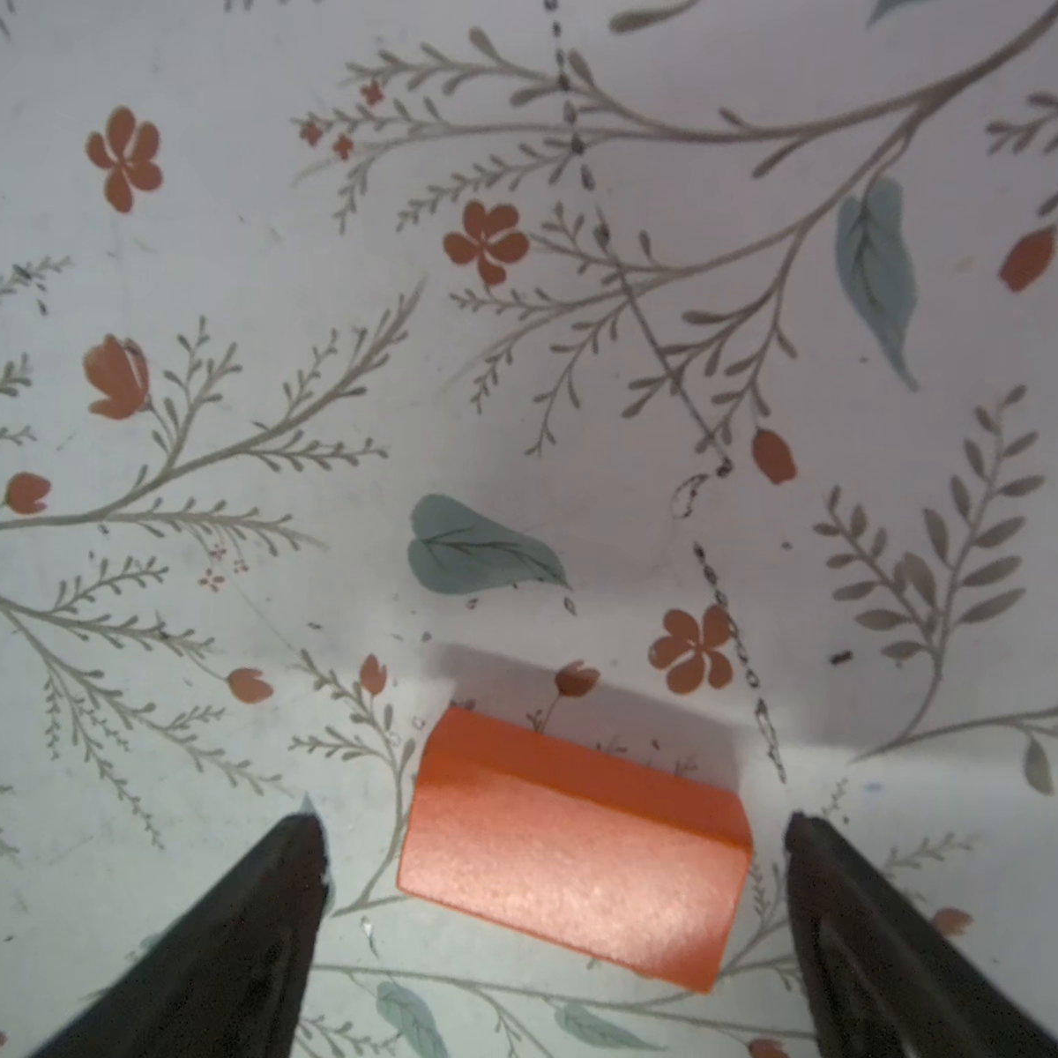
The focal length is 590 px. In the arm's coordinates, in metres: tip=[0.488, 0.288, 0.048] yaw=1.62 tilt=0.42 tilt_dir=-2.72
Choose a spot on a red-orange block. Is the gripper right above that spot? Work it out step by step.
Red-orange block: pixel (571, 871)
Spot straight below the gripper: (558, 815)
Error right in the image: about 0.002 m
Error up in the image: about -0.010 m
Image right, in the arm's axes = (cos(yaw), sin(yaw)) = (cos(1.62), sin(1.62)) = (-0.049, 0.999)
Image up, in the arm's axes = (-sin(yaw), cos(yaw)) = (-0.999, -0.049)
Move = error right * image right + error up * image up = 0.002 * (-0.049, 0.999) + (-0.010) * (-0.999, -0.049) = (0.010, 0.002) m
Goal = tip + move = (0.488, 0.288) + (0.010, 0.002) = (0.498, 0.290) m
Distance to move = sqrt(0.010^2 + 0.002^2) = 0.010 m
Lined up (within 0.02 m)? 0.010 < 0.02, so yes
